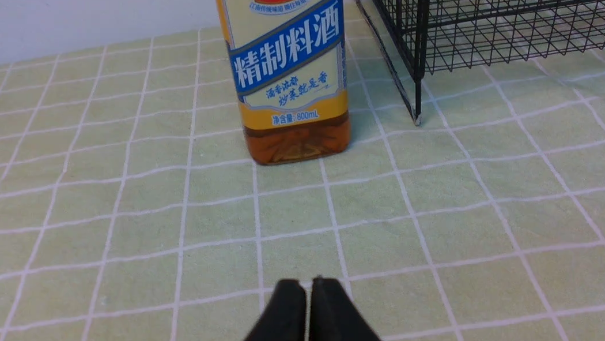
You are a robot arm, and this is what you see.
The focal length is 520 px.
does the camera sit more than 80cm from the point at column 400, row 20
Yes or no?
no
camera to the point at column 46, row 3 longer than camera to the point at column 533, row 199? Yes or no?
yes
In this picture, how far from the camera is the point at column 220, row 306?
28.1cm
